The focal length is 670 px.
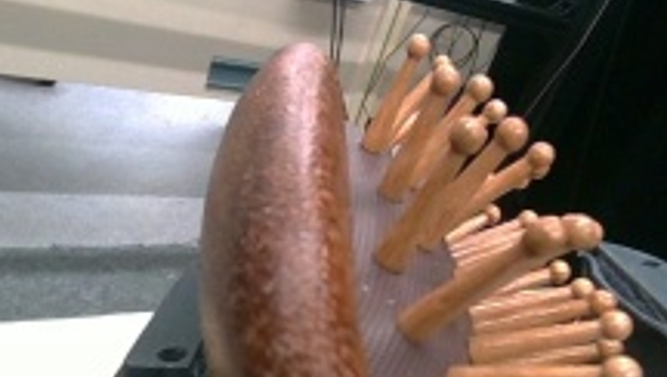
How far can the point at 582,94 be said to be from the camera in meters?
1.31

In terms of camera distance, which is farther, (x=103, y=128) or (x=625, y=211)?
(x=103, y=128)

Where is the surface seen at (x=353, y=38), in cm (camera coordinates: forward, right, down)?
(147.9, 4.5, -31.7)

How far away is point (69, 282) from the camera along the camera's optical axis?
1293 millimetres

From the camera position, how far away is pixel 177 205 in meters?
1.65

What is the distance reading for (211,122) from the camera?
6.942ft

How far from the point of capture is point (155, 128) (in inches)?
77.17

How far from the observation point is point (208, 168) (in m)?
1.86

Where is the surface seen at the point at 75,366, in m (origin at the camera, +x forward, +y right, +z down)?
(0.325, -0.127, 0.088)

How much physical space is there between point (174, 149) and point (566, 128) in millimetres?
1056

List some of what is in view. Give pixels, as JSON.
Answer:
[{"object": "brush", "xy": [291, 316]}]

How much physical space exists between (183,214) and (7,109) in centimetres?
57.7

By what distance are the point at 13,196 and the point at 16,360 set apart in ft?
4.19

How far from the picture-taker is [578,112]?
133.8 centimetres

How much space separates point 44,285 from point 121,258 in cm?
18.1

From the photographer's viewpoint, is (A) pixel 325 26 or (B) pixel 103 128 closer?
(A) pixel 325 26

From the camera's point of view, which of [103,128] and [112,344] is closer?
[112,344]

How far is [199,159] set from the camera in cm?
189.1
